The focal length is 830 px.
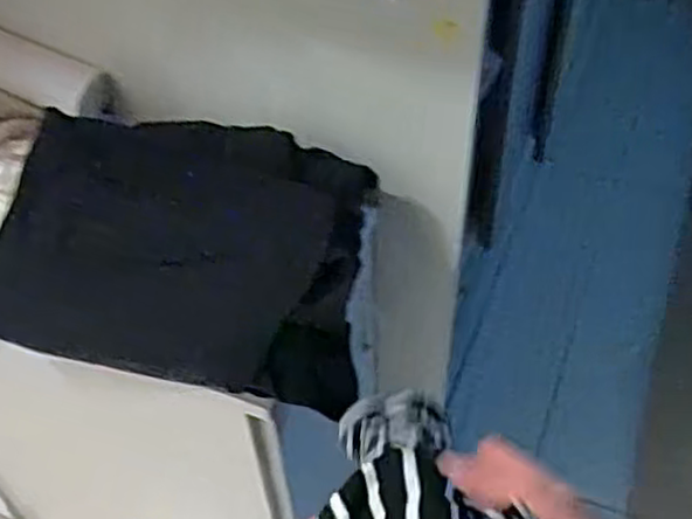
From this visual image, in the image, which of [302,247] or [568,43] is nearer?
[302,247]

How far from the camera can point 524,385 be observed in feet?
5.185

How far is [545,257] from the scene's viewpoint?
169.0 centimetres

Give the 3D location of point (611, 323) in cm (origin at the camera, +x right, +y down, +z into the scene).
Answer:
(52.0, 12.5, 163.1)

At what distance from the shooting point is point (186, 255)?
74.5cm

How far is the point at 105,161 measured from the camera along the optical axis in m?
0.785

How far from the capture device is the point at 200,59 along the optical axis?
92.7 cm

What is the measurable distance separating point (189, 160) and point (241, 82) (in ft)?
0.684

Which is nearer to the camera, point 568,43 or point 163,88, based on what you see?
point 163,88

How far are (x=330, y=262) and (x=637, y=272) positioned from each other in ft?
3.621

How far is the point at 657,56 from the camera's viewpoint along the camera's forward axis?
1.644 meters

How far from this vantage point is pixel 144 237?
2.485ft

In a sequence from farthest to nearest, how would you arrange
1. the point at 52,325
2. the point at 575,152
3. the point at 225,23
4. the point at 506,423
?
the point at 575,152, the point at 506,423, the point at 225,23, the point at 52,325

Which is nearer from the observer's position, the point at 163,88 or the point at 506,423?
the point at 163,88

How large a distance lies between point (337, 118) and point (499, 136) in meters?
0.533

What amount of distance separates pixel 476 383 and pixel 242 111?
2.681 feet

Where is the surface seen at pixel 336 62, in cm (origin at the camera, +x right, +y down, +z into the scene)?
(-1.1, -22.6, 95.6)

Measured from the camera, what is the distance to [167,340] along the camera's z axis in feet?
2.331

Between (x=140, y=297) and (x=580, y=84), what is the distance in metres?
1.254

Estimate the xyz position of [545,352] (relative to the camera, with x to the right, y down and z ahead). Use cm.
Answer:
(38.4, 17.9, 161.1)

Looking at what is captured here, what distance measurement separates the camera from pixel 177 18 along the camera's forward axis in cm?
90.1

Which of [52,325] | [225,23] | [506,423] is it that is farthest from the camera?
[506,423]

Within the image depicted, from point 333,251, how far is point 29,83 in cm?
39.6
